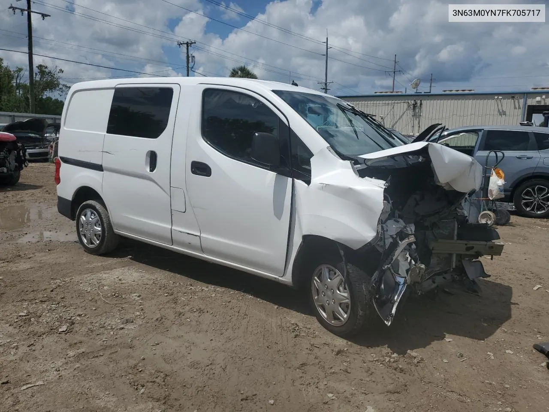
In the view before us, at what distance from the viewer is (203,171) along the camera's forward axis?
14.0 ft

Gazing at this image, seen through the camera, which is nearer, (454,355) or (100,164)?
(454,355)

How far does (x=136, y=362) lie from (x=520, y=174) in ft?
27.5

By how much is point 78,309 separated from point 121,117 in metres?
2.17

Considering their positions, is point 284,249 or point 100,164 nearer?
point 284,249

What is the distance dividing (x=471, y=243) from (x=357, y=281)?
3.55ft

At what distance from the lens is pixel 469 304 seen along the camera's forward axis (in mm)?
4453

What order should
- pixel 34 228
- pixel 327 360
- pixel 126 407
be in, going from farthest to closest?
1. pixel 34 228
2. pixel 327 360
3. pixel 126 407

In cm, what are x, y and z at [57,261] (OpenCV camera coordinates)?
(-266, 68, 555)

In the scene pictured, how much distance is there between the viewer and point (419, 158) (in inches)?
141

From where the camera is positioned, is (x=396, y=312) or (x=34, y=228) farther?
(x=34, y=228)

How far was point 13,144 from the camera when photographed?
1186 cm

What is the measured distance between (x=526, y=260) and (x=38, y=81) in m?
55.6

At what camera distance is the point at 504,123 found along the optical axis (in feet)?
74.9

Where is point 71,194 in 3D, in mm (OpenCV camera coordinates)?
(-2584, -145, 5762)

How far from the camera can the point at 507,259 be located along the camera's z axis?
20.0 feet

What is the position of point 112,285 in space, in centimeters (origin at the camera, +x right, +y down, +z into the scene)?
(-171, 83, 477)

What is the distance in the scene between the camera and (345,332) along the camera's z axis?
3.60m

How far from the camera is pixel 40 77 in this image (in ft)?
167

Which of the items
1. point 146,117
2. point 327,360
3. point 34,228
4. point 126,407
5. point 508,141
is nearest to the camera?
point 126,407

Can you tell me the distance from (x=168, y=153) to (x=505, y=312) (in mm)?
3628

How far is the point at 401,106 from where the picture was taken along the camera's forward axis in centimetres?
2495

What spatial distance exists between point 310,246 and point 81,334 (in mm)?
2006
